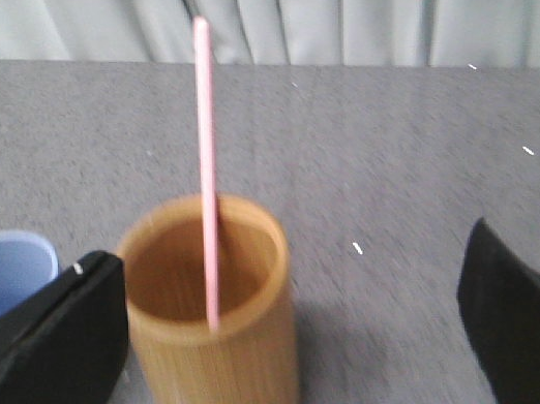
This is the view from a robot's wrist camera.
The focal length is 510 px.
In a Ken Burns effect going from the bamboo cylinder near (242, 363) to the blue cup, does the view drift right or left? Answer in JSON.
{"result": "left"}
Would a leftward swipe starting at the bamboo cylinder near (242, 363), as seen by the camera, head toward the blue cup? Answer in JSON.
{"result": "yes"}
